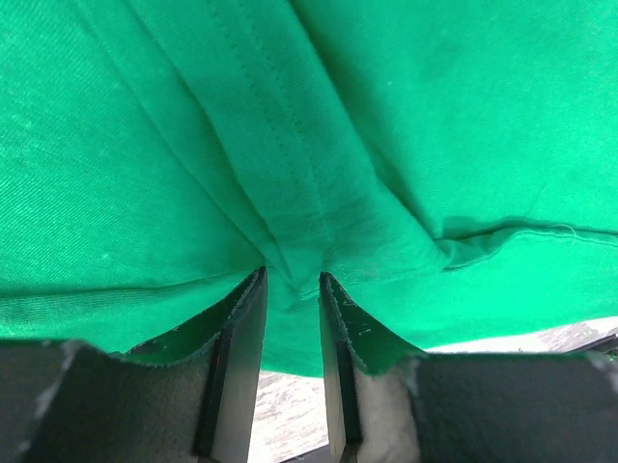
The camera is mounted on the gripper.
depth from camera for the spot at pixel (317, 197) About 5.3 inches from the camera.
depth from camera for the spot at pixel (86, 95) About 3.7 inches from the camera.
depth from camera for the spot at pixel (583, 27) About 5.2 inches from the camera.
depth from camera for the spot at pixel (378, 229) About 6.0 inches from the camera.
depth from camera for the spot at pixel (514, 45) About 5.0 inches from the camera.
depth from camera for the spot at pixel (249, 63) About 3.8 inches from the camera.
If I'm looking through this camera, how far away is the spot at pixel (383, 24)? Depth: 4.2 inches.
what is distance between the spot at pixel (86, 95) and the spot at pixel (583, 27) 6.4 inches or so.
